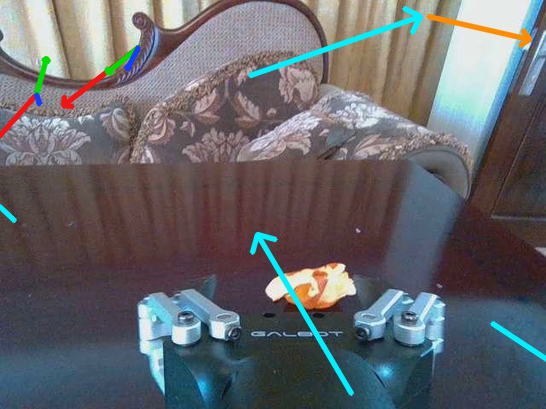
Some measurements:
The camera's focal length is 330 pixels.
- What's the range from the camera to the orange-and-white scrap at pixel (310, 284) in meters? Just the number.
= 0.22
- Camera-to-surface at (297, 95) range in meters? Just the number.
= 1.30
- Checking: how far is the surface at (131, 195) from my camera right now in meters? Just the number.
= 0.35
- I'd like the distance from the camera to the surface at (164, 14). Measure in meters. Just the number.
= 1.78
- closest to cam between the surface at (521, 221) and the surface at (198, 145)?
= surface at (198, 145)
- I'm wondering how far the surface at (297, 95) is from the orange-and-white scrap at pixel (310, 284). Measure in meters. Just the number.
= 1.19
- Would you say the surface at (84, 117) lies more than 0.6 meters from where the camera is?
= yes
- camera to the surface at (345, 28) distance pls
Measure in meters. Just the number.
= 2.02
